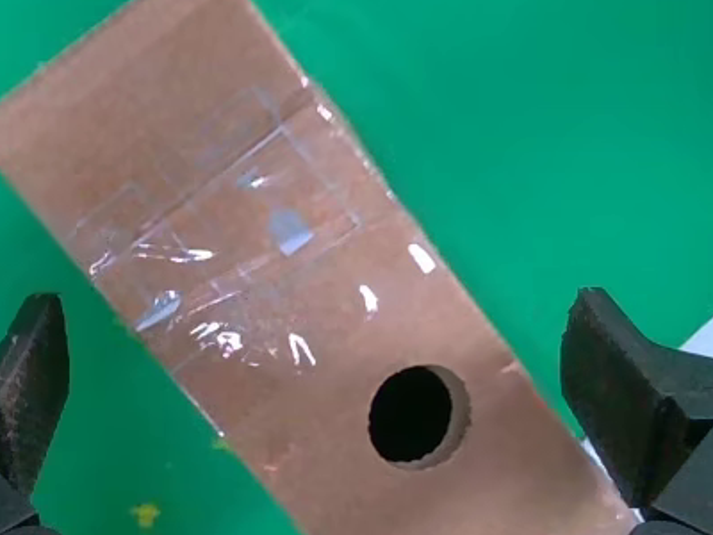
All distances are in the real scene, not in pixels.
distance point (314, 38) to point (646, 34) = 0.171 m
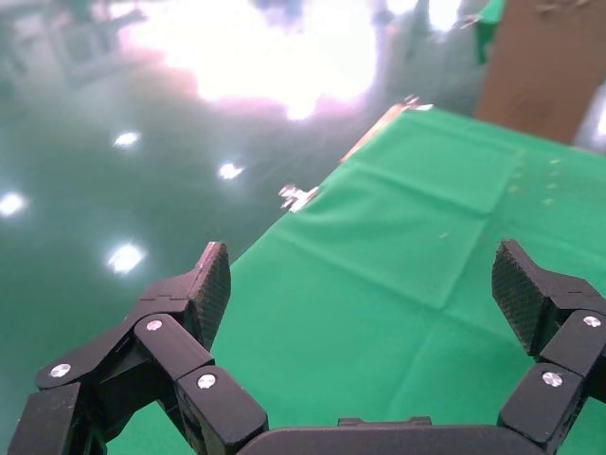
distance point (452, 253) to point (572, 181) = 0.402 m
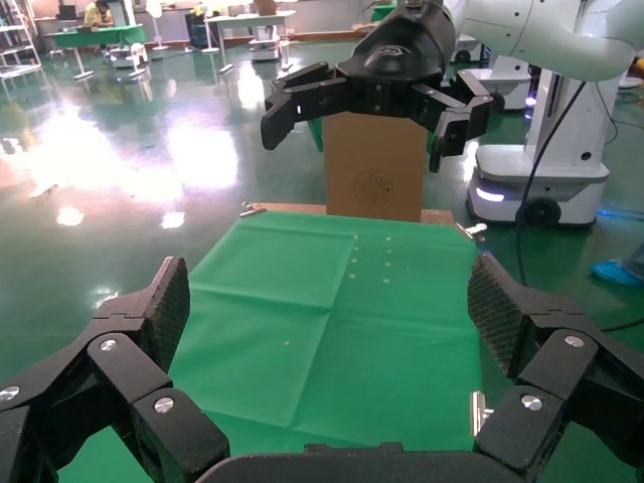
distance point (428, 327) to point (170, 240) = 1.995 m
